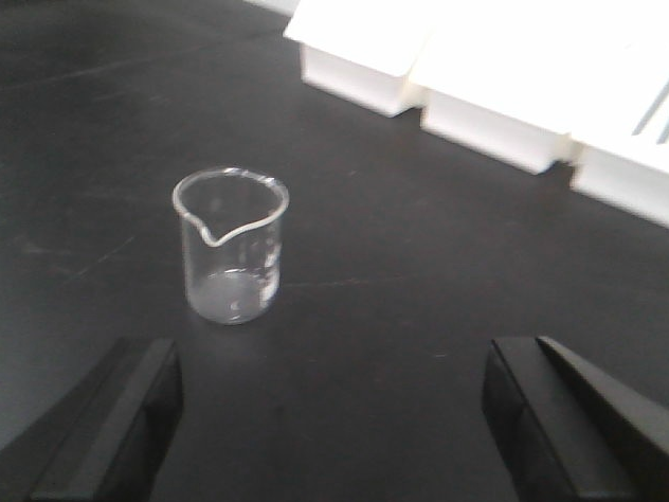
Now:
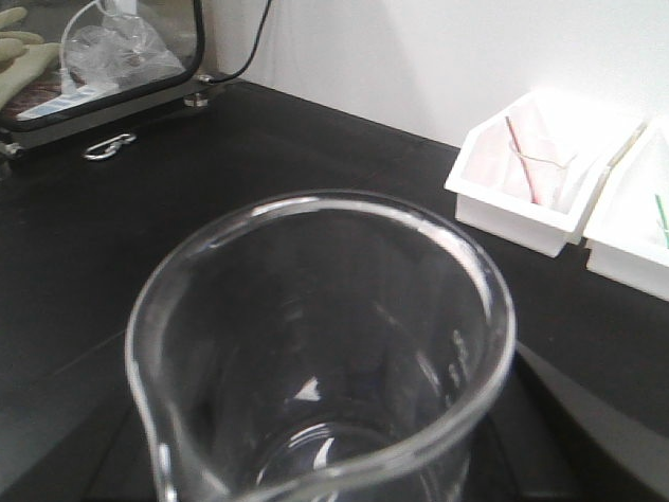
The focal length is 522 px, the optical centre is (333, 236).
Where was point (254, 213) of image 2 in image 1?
moved
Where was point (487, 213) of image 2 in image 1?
[331, 67]
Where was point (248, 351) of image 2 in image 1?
moved
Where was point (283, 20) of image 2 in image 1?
out of view
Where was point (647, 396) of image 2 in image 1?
[434, 232]
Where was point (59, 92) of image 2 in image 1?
out of view
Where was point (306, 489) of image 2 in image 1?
moved
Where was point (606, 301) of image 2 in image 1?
[431, 154]
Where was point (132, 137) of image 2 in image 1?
out of view
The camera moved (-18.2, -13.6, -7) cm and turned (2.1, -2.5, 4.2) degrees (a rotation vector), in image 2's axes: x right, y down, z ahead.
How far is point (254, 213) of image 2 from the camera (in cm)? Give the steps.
In image 1: it moved, so can't triangulate
Depth ≈ 11.6 cm
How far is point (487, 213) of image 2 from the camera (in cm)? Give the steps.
In image 1: (331, 67)
Lens distortion: small
Corrected for the turn = (331, 67) rotated by (-2.1, 2.5, -4.2) degrees = (342, 88)
Parallax in x = 342 - 487 = -145 px
Pixels from centre = 342 - 333 = 9 px
Depth = (focal length × move right - pixels from centre × move ahead) / parallax = (522 × (-18.2) - 9 × (-7)) / (-145) = (-9500.4 - (-63)) / (-145) = -9437.4 / (-145) = 65.1 cm
